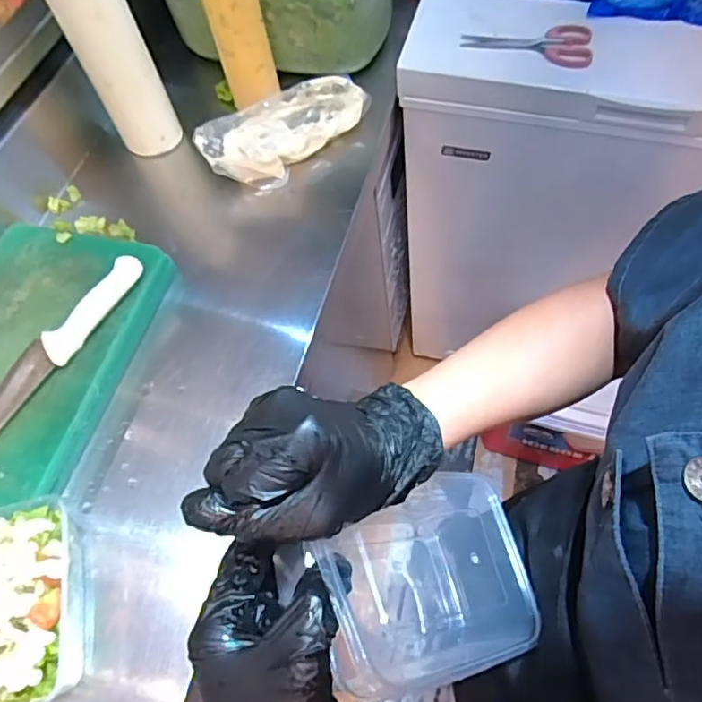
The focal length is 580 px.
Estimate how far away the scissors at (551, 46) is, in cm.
83.3
